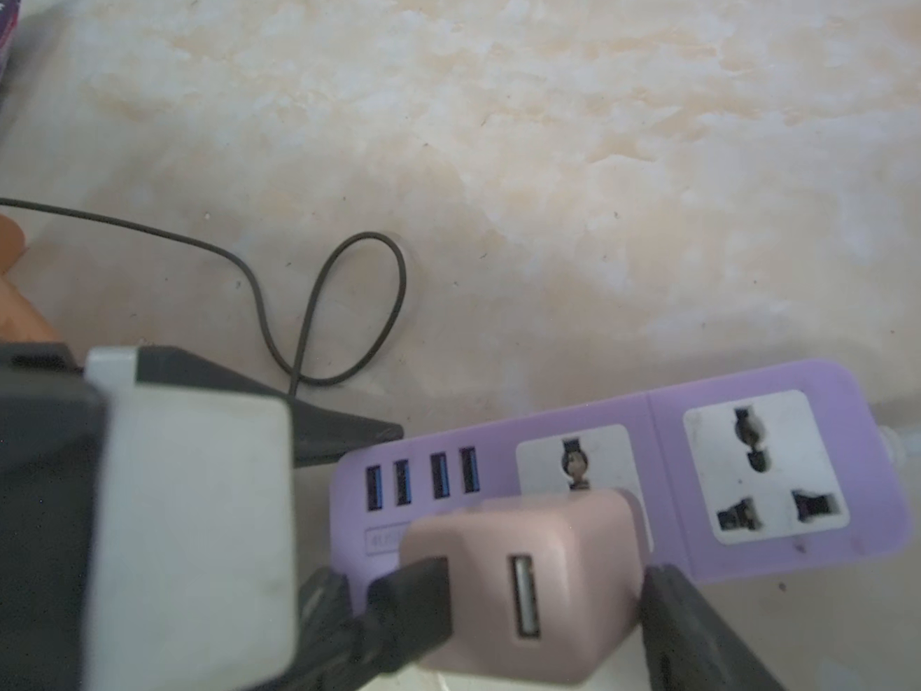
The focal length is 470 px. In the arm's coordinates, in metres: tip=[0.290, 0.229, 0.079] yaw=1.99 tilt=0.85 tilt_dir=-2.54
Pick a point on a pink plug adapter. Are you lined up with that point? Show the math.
Pink plug adapter: pixel (545, 559)
Going straight down, the gripper lands at: (497, 565)
Gap right in the image ≈ 0.011 m
Gap up in the image ≈ 0.004 m
Image right, in the arm's axes = (cos(yaw), sin(yaw)) = (cos(1.99), sin(1.99)) = (-0.407, 0.913)
Image up, in the arm's axes = (-sin(yaw), cos(yaw)) = (-0.913, -0.407)
Move = gap right * image right + gap up * image up = 0.011 * (-0.407, 0.913) + 0.004 * (-0.913, -0.407) = (-0.008, 0.008) m
Goal = tip + move = (0.290, 0.229) + (-0.008, 0.008) = (0.282, 0.237) m
Length of the move = sqrt((-0.008)^2 + 0.008^2) = 0.011 m
Lined up (within 0.02 m)? 0.011 < 0.02, so yes
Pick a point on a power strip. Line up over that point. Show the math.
Power strip: pixel (750, 462)
Going straight down, the gripper lands at: (497, 565)
Gap right in the image ≈ 0.058 m
Gap up in the image ≈ 0.020 m
Image right, in the arm's axes = (cos(yaw), sin(yaw)) = (cos(1.99), sin(1.99)) = (-0.407, 0.913)
Image up, in the arm's axes = (-sin(yaw), cos(yaw)) = (-0.913, -0.407)
Move = gap right * image right + gap up * image up = 0.058 * (-0.407, 0.913) + 0.020 * (-0.913, -0.407) = (-0.042, 0.045) m
Goal = tip + move = (0.290, 0.229) + (-0.042, 0.045) = (0.248, 0.274) m
Length of the move = sqrt((-0.042)^2 + 0.045^2) = 0.062 m
Lined up to begin with (within 0.02 m)? 0.062 >= 0.02, so no
